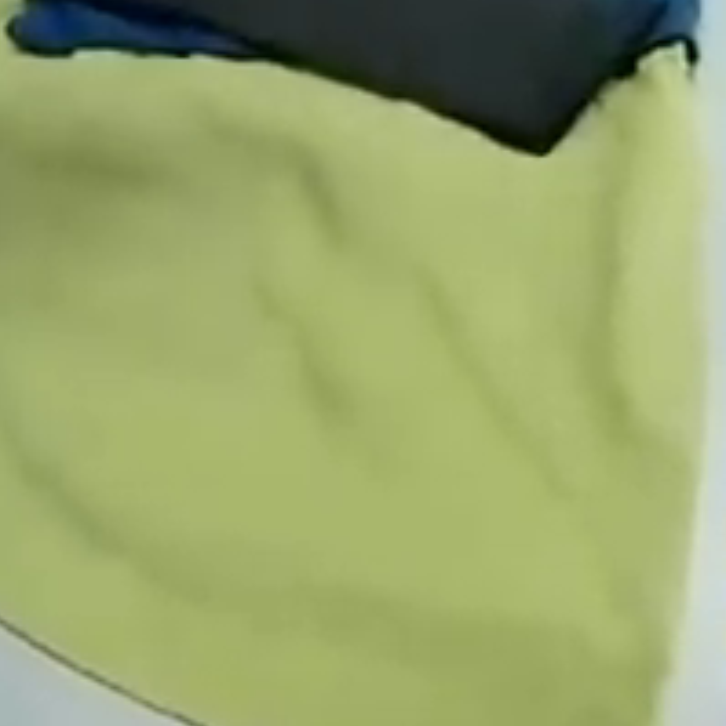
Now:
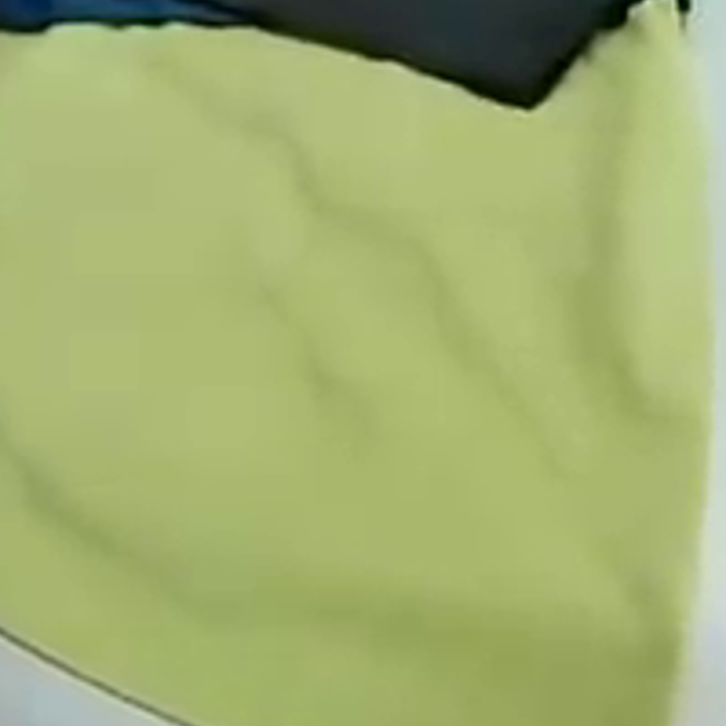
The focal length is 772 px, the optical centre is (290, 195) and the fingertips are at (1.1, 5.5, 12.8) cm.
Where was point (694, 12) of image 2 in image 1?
[702, 61]
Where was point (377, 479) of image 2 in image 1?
[385, 498]
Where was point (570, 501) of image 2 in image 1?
[568, 525]
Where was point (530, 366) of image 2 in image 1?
[532, 397]
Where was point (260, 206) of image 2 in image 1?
[277, 235]
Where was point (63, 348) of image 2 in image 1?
[84, 364]
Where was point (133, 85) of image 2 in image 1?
[156, 112]
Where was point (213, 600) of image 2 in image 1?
[221, 604]
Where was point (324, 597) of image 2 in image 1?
[332, 607]
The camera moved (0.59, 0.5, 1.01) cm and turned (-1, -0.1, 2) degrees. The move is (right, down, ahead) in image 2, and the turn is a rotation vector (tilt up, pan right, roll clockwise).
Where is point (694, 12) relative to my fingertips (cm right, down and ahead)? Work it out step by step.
Match in image 1: (702, 61)
Lens distortion: too large to triangulate
Depth by eye ≈ 23.9 cm
Right of the camera ≈ 14.2 cm
Down from the camera ≈ -6.4 cm
Offset = (right, down, depth) - fingertips = (14.2, -6.4, 23.9) - (1.1, 5.5, 12.8) = (13.1, -11.9, 11.1) cm
Between the fingers? no
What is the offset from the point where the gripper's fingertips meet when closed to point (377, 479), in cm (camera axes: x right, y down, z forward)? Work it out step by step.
Match in image 1: (385, 498)
Lens distortion: too large to triangulate
Depth by eye ≈ 16.0 cm
Right of the camera ≈ 1.9 cm
Down from the camera ≈ 6.2 cm
Offset = (right, down, depth) - fingertips = (1.9, 6.2, 16.0) - (1.1, 5.5, 12.8) = (0.8, 0.7, 3.2) cm
Between the fingers? no
